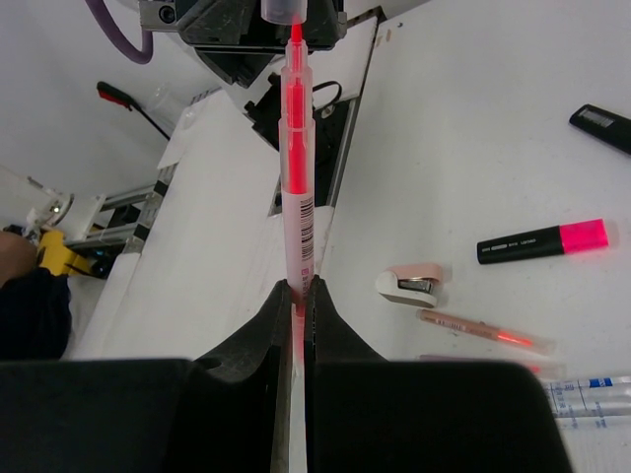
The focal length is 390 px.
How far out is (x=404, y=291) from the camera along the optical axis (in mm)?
393

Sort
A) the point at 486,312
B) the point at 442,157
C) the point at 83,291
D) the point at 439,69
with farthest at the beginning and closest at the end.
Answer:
the point at 83,291 > the point at 439,69 > the point at 442,157 > the point at 486,312

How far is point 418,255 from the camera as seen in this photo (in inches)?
17.02

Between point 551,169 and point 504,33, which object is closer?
point 551,169

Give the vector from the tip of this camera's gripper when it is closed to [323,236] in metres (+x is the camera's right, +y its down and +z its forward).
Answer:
(0.014, -0.024, 0.385)

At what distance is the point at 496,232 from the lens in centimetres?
39.2

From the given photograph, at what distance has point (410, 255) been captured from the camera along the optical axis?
43.9 centimetres

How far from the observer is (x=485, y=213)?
407mm

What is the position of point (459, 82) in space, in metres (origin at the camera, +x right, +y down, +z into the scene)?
(0.188, -0.208, 0.512)

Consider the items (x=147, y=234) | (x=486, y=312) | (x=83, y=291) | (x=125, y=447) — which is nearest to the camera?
(x=125, y=447)

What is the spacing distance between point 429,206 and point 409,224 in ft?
0.100

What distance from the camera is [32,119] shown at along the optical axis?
123.0 cm

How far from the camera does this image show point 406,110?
1.802 feet

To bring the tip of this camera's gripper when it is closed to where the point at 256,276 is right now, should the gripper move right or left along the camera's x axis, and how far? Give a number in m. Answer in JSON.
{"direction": "left", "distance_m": 0.085}

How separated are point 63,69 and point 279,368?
1349 millimetres

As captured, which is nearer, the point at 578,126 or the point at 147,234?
the point at 578,126

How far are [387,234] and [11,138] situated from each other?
139.5 cm

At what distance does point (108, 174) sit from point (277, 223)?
3.717 ft

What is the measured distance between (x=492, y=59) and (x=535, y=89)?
0.086 meters

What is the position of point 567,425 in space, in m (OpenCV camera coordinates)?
(0.182, 0.135, 0.280)

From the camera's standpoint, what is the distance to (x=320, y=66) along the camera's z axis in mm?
741

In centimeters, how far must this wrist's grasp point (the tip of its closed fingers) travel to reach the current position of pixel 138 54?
19.7

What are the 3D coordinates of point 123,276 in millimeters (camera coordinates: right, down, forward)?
(-421, 81, 843)

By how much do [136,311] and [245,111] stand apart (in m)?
0.466

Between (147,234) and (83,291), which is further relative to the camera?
(83,291)

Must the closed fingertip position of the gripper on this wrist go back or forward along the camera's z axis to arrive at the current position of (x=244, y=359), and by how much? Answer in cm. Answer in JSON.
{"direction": "back", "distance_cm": 7.2}

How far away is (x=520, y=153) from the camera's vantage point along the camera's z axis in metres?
0.414
